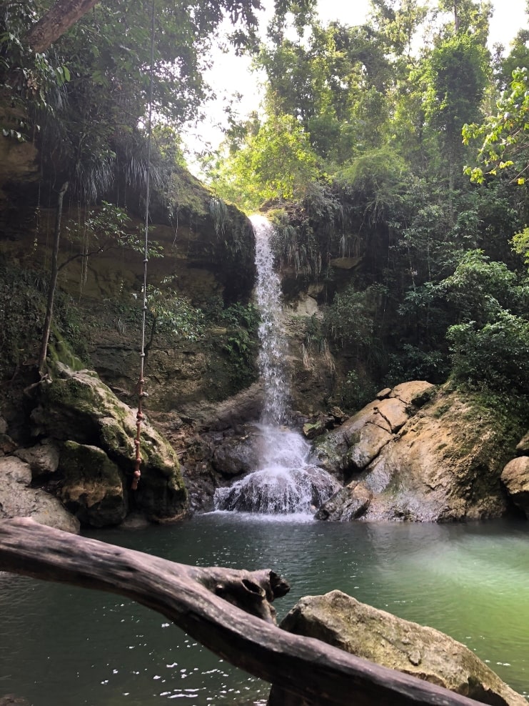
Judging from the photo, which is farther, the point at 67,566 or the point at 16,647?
the point at 16,647

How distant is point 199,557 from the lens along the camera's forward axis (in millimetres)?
6461

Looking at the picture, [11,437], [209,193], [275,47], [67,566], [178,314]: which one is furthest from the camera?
[275,47]

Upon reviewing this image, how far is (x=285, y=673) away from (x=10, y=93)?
28.4 ft

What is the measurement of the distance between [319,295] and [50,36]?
11977 millimetres

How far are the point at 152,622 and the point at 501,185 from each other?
53.7ft

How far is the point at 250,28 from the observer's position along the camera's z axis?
10039mm

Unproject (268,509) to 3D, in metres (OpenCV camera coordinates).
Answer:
(0.09, 3.44, 9.87)

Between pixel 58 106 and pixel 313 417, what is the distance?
10.2 m

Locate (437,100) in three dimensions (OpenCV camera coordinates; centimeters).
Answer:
(673, -980, 1738)

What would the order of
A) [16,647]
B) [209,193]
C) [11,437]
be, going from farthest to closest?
[209,193] > [11,437] > [16,647]

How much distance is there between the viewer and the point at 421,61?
22.0 meters

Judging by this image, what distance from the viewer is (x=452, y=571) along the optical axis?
5.87 m

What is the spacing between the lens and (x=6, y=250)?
458 inches

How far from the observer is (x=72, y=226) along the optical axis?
12.0 metres

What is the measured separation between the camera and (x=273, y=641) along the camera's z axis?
6.31 ft

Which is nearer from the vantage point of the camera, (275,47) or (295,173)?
(295,173)

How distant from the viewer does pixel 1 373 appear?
934cm

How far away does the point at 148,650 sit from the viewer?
3785 mm

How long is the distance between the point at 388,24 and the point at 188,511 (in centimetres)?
2649

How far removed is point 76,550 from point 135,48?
35.2 ft

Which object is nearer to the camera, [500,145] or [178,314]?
[500,145]

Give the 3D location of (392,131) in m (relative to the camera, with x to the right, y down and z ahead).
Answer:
(5.79, -10.00, 20.27)
